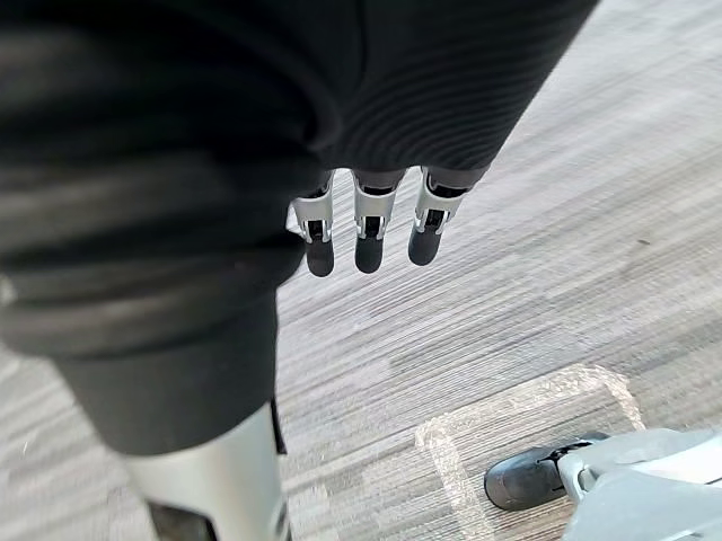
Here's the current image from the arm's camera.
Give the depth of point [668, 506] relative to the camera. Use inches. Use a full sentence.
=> In this image, the depth of point [668, 506] is roughly 5.8 inches.
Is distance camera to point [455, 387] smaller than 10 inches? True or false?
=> False.
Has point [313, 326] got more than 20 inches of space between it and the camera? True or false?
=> True.
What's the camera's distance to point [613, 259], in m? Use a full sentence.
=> The camera is separated from point [613, 259] by 0.541 meters.
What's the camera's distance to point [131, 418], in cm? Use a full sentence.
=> From the lens, point [131, 418] is about 6.3 centimeters away.
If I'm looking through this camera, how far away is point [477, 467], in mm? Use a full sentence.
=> In camera coordinates, point [477, 467] has a depth of 517 millimeters.
